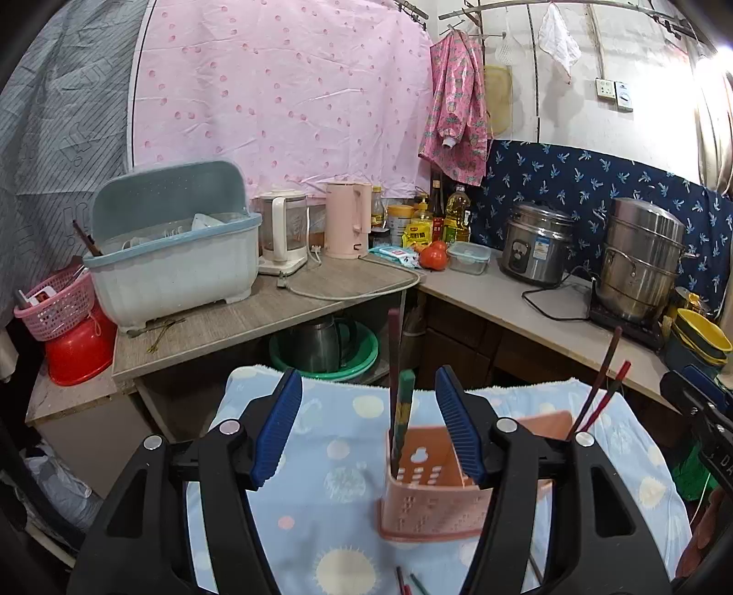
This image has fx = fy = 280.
[request] Tell me how far into the scene the surface at x=281, y=88 sits, measured from the camera. Report lengths in mm. A rough figure will do. Number only.
[reply] 652
[request] Work out how far the surface at x=183, y=354 is from the camera's viewpoint. Report lengths in mm. A rough figure will do. Number only.
[reply] 412
[request] Looking at this photo, what's the depth of the surface at x=166, y=148? Report lengths in mm. A rough figure will do. Number only.
[reply] 532
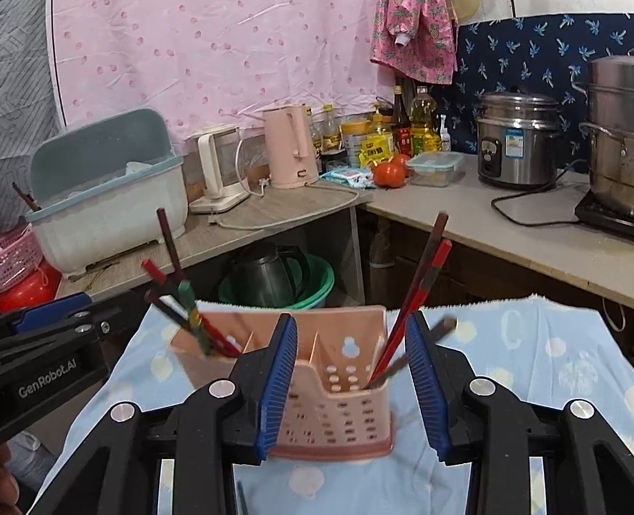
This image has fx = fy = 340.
[request] Tell me how far into the scene the surface at x=255, y=178 sits, measured from the camera. Report lengths in mm. A rough figure will do. Number only.
[reply] 1082
[request] Work out how far the surface at x=243, y=224 is from the camera's viewpoint. Report lengths in mm. A rough figure will do. Number only.
[reply] 784
[request] Looking at this photo, what's the depth of the surface at x=421, y=46? Report lengths in mm. A rough figure will do. Number only.
[reply] 1056
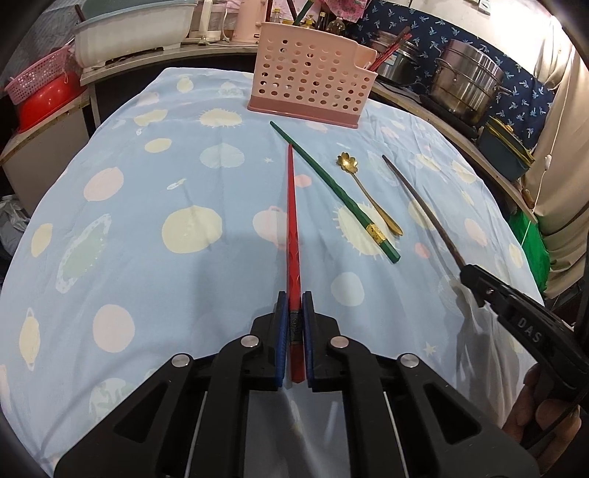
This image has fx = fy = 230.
[request] Tell me how far into the scene the surface at x=412, y=256 sits, measured from the camera. Report lengths in mm. A rough figure will do. Number only.
[reply] 186
[request] Work out how far the surface at x=348, y=89 is from the camera's viewpoint. Report lengths in mm. A rough figure will do. Number only.
[reply] 284
[request] Looking at this photo, what's the depth of the surface at x=314, y=348? Report lengths in mm. A rough figure will do. Number only.
[reply] 72
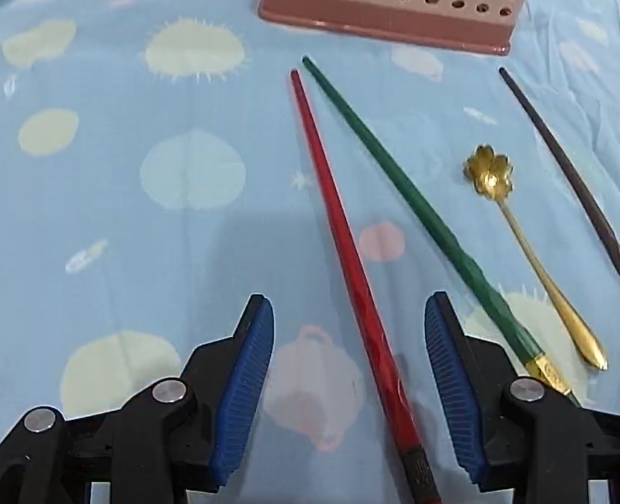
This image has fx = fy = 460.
[request] Tell me how far into the scene the surface at x=490, y=402 sits, measured from the camera. Report lengths in mm. A rough figure will do. Number only.
[reply] 78
[request] Work out how far the surface at x=292, y=402 is from the camera's viewpoint. Report lengths in mm. A rough figure will do. Number only.
[reply] 142
[request] Looking at this photo, what's the depth of the surface at x=431, y=241? Report lengths in mm. A rough figure will do. Number only.
[reply] 185
